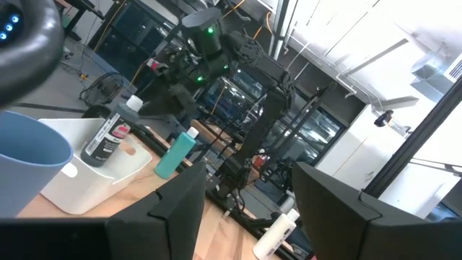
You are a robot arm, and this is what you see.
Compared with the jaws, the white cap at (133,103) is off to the left.
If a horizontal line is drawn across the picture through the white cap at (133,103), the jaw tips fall below it.
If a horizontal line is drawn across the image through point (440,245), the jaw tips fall above it.
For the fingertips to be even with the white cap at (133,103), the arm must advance 36.2 cm.
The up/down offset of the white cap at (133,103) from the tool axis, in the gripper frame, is 5.0 cm down.
